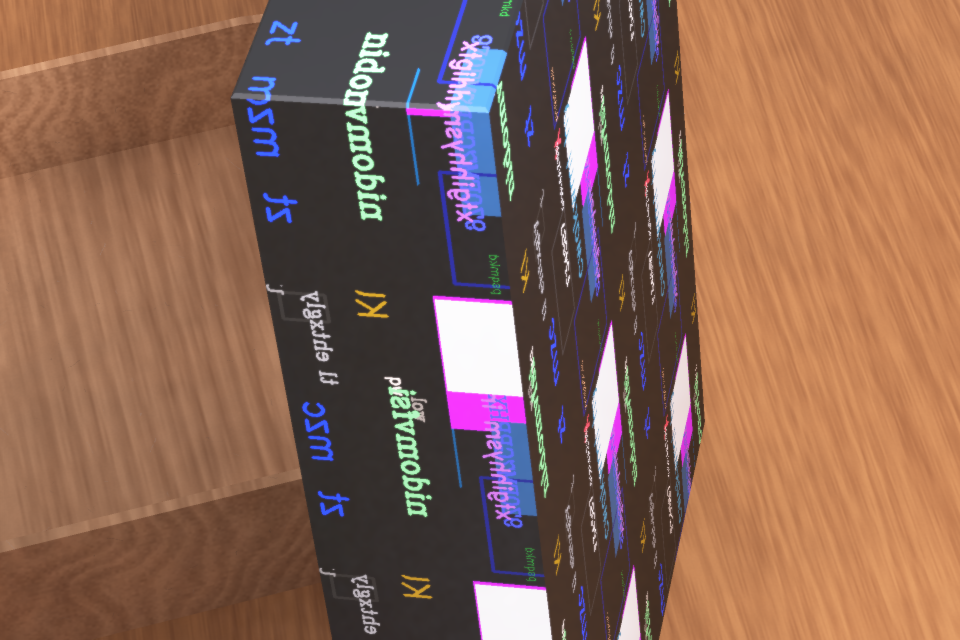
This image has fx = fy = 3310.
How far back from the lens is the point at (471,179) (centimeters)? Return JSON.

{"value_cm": 66}

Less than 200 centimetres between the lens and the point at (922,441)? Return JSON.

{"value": true}

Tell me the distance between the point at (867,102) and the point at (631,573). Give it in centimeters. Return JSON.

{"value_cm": 27}

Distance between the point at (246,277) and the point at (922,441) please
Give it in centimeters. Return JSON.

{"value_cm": 22}

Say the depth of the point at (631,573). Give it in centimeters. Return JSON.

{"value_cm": 86}

